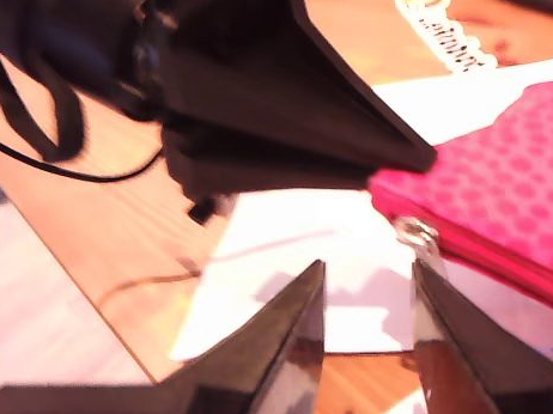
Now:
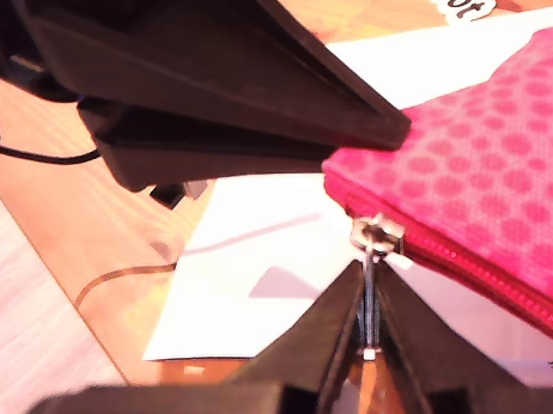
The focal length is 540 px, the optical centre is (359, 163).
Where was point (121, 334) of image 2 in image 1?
[147, 337]
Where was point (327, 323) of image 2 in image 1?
on the gripper
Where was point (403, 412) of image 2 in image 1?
on the gripper
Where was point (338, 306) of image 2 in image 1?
on the gripper
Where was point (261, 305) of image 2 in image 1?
hidden
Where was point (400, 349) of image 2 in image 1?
on the gripper
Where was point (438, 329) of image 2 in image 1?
on the gripper
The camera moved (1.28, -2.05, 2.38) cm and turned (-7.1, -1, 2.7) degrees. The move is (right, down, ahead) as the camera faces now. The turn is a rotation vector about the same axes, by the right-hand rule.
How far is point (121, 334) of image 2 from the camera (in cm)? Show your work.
In image 1: (147, 337)
Lens distortion: small
With the camera's turn undone = (147, 337) rotated by (7.1, 1, -2.7) degrees = (171, 274)
Parallax in y = 274 - 334 = -60 px
Pixels from centre = 274 - 163 = 111 px
Depth = (focal length * move down - pixels from centre * move ahead) / parallax = (540 * (-2.05) - 111 * 2.38) / (-60) = (-1107 - 264.18) / (-60) = -1371.18 / (-60) = 22.9 cm
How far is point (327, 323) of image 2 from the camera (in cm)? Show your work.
In image 1: it moves with the camera, so can't triangulate
Estimated depth ~ 9.7 cm
